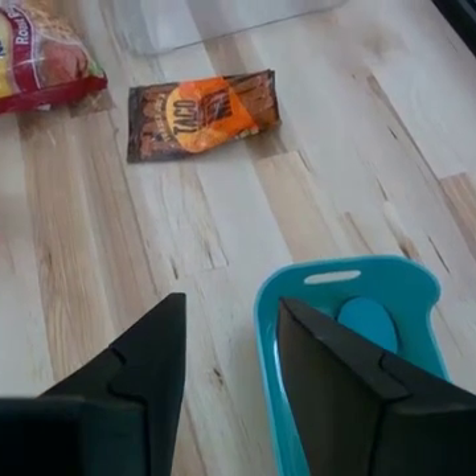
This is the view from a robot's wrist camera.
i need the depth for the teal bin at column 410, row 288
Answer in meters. 0.247
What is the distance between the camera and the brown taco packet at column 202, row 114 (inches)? 13.7
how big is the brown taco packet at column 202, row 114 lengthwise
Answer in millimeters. 121
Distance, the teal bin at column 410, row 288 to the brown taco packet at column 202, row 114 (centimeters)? 20.2
